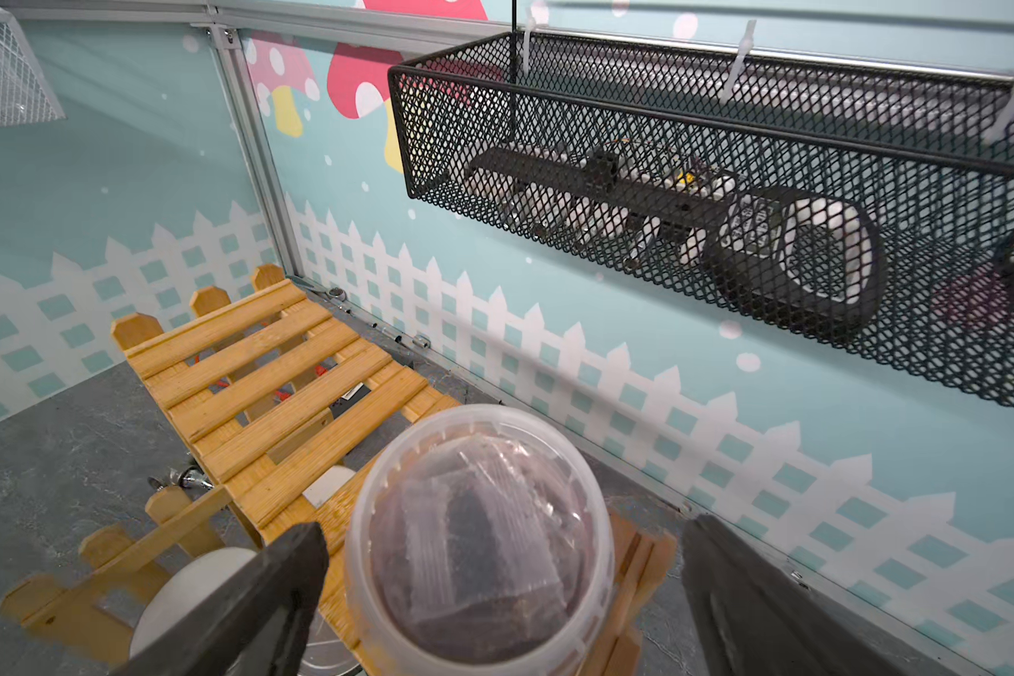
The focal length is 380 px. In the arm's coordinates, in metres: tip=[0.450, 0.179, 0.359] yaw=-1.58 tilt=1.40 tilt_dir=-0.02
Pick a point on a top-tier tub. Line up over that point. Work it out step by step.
Top-tier tub: at (478, 534)
Spot straight below the gripper: (504, 556)
Error right in the picture ≈ -0.007 m
Error up in the picture ≈ 0.005 m
Picture right, in the arm's axes = (cos(yaw), sin(yaw)) = (cos(-1.58), sin(-1.58)) = (-0.009, -1.000)
Picture up, in the arm's axes = (-sin(yaw), cos(yaw)) = (1.000, -0.009)
Move = error right × picture right + error up × picture up = -0.007 × (-0.009, -1.000) + 0.005 × (1.000, -0.009) = (0.005, 0.007) m
Target = tip + move = (0.450, 0.179) + (0.005, 0.007) = (0.455, 0.186) m
Length of the move = √(0.005² + 0.007²) = 0.009 m
Lined up to begin with (within 0.02 m)? 0.009 < 0.02, so yes
